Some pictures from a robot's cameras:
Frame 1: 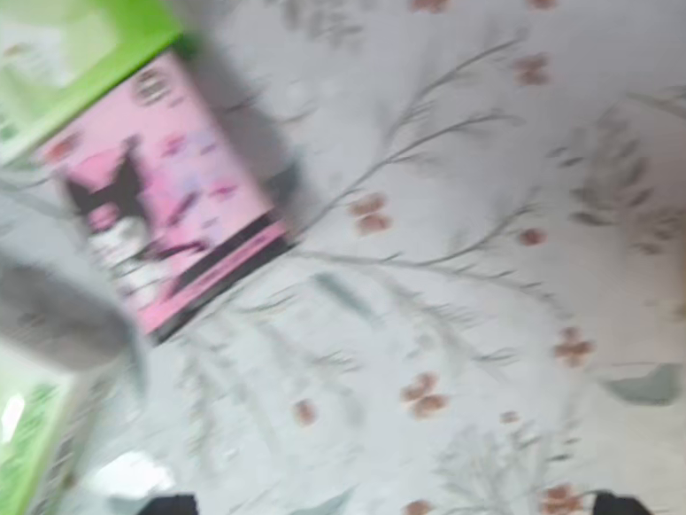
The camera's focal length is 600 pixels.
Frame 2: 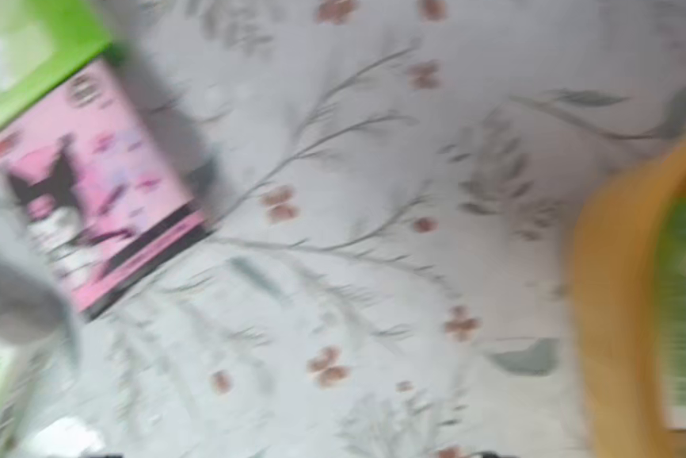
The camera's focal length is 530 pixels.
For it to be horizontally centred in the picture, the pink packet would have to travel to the right.
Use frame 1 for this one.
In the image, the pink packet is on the left.
